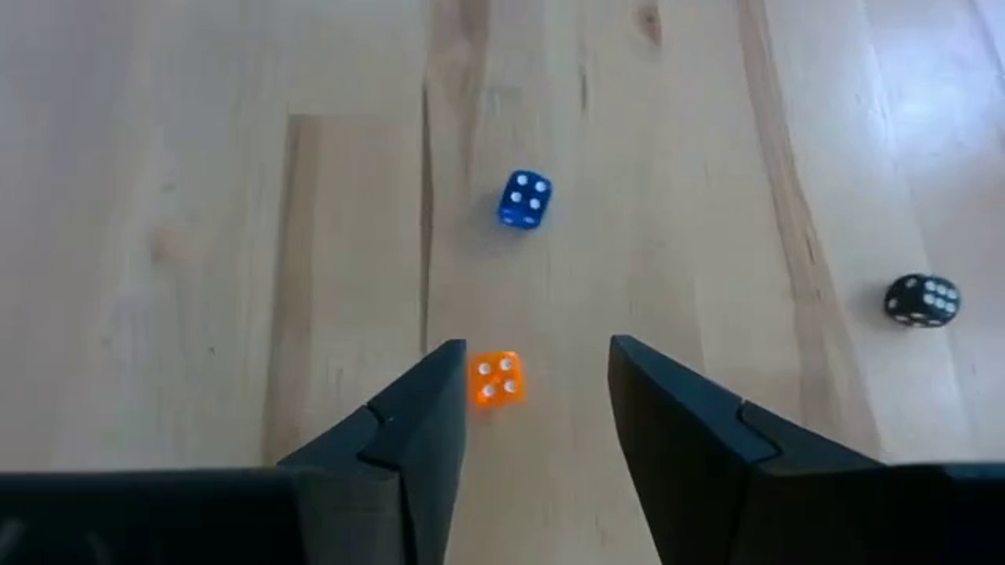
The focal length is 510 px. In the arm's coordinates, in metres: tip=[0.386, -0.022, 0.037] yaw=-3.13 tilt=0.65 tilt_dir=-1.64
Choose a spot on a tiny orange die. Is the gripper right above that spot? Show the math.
Tiny orange die: pixel (493, 368)
Where the gripper would land: (527, 385)
Gap right in the picture ~ -0.011 m
Gap up in the picture ~ 0.004 m
Picture right, in the arm's axes = (cos(yaw), sin(yaw)) = (cos(-3.13), sin(-3.13)) = (-1.000, -0.012)
Picture up, in the arm's axes = (-sin(yaw), cos(yaw)) = (0.012, -1.000)
Move = gap right * picture right + gap up * picture up = -0.011 * (-1.000, -0.012) + 0.004 * (0.012, -1.000) = (0.011, -0.004) m
New position = tip + move = (0.386, -0.022) + (0.011, -0.004) = (0.397, -0.026) m
Distance to move = sqrt(0.011**2 + (-0.004)**2) = 0.012 m
Lined up (within 0.02 m)? 0.012 < 0.02, so yes
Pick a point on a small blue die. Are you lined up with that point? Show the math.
Small blue die: pixel (525, 201)
Where the gripper would land: (527, 385)
Gap right in the picture ~ -0.001 m
Gap up in the picture ~ 0.053 m
Picture right, in the arm's axes = (cos(yaw), sin(yaw)) = (cos(-3.13), sin(-3.13)) = (-1.000, -0.012)
Picture up, in the arm's axes = (-sin(yaw), cos(yaw)) = (0.012, -1.000)
Move = gap right * picture right + gap up * picture up = -0.001 * (-1.000, -0.012) + 0.053 * (0.012, -1.000) = (0.002, -0.053) m
New position = tip + move = (0.386, -0.022) + (0.002, -0.053) = (0.388, -0.075) m
Distance to move = sqrt(0.002**2 + (-0.053)**2) = 0.053 m
Lined up (within 0.02 m)? 0.053 >= 0.02, so no
